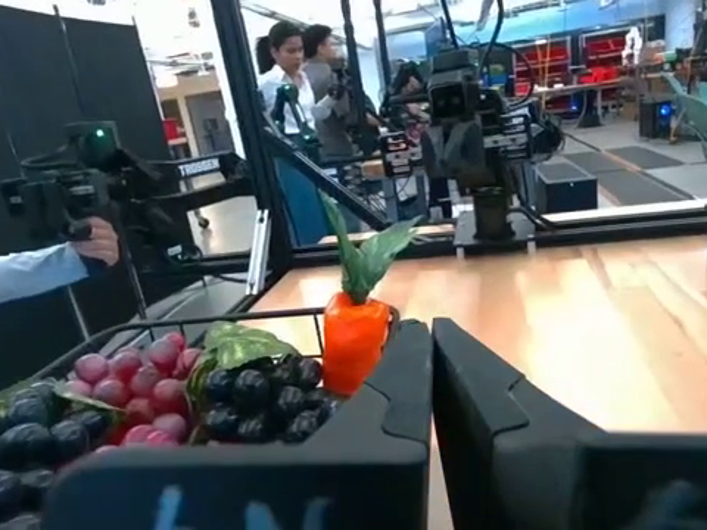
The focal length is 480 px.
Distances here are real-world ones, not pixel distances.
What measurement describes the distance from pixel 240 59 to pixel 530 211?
1.656 feet

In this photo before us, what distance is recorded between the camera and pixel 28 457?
226 millimetres

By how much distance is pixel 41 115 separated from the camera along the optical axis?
7.766 feet

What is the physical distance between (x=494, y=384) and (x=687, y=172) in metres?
4.211

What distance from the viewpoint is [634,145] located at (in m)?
4.691

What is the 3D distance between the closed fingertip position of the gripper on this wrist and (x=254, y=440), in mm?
164

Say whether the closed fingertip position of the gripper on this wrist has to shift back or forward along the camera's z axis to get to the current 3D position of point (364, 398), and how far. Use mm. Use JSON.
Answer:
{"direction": "back", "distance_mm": 40}

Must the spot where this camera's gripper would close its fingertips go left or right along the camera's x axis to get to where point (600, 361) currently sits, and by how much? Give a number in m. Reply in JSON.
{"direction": "right", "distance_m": 0.202}

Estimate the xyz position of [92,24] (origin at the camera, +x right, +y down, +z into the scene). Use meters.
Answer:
(-1.426, -1.321, 2.703)

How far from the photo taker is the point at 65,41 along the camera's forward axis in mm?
2543

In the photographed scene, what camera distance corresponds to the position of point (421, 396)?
0.069 meters

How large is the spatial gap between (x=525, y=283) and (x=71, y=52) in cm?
278.3

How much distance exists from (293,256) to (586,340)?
544 millimetres

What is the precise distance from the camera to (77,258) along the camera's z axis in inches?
27.94

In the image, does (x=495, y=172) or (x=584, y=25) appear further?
(x=584, y=25)

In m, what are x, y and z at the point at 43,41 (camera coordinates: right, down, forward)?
(-1.501, -1.085, 2.411)

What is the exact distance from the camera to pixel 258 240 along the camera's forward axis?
2.617 feet

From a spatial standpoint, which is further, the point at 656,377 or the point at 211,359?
the point at 656,377

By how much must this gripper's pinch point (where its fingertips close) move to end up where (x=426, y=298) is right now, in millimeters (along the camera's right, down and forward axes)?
(79, 24, 514)

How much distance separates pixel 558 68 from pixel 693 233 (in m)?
4.629

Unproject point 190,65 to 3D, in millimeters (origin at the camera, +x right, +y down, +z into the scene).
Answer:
(-1321, -1632, 3995)

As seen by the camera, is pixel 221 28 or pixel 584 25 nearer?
pixel 221 28

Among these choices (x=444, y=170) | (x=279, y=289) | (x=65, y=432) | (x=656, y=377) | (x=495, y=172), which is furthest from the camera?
(x=279, y=289)

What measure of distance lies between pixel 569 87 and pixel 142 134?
392.1 cm

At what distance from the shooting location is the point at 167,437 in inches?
9.60

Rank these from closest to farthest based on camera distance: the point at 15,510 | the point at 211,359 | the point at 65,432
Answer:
the point at 15,510, the point at 65,432, the point at 211,359

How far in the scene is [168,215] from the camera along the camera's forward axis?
0.926 metres
